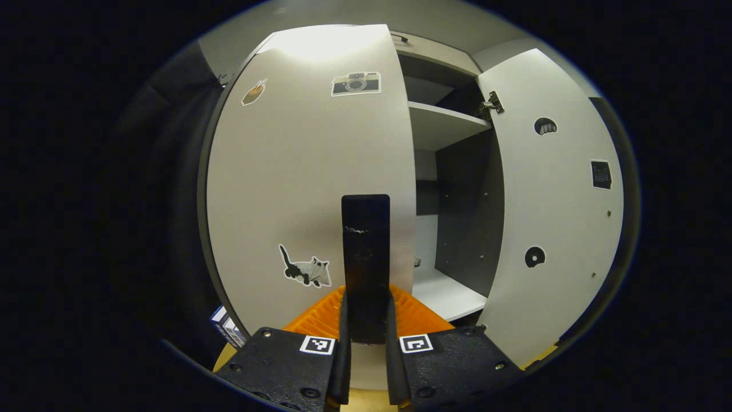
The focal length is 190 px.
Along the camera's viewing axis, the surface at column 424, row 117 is 283 millimeters out.
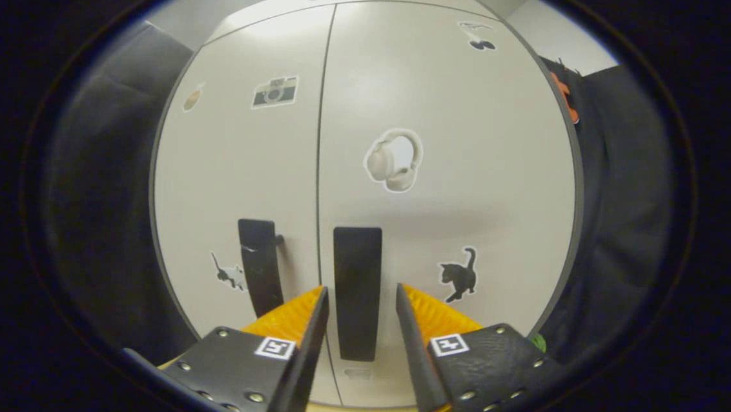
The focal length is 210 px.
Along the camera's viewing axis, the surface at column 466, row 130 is 146 millimeters out.
